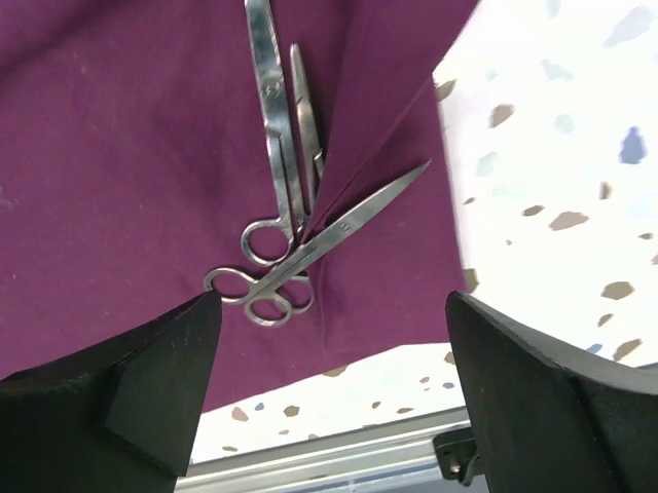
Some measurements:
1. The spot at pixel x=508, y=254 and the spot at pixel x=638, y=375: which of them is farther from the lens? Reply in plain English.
Depth comparison of the spot at pixel x=508, y=254 and the spot at pixel x=638, y=375: the farther is the spot at pixel x=508, y=254.
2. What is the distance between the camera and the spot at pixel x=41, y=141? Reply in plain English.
The camera sees the spot at pixel x=41, y=141 at a depth of 0.168 metres.
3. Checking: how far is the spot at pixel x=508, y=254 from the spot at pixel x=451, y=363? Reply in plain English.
The distance of the spot at pixel x=508, y=254 from the spot at pixel x=451, y=363 is about 0.096 metres.
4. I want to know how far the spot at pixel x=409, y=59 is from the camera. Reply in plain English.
The image puts the spot at pixel x=409, y=59 at a depth of 0.159 metres.
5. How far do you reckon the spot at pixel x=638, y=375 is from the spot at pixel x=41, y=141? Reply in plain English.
The spot at pixel x=638, y=375 and the spot at pixel x=41, y=141 are 0.215 metres apart.
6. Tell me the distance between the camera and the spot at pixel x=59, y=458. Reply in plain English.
Measured from the camera, the spot at pixel x=59, y=458 is 0.064 metres away.
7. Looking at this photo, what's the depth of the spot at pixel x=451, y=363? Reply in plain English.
In this image, the depth of the spot at pixel x=451, y=363 is roughly 0.282 metres.
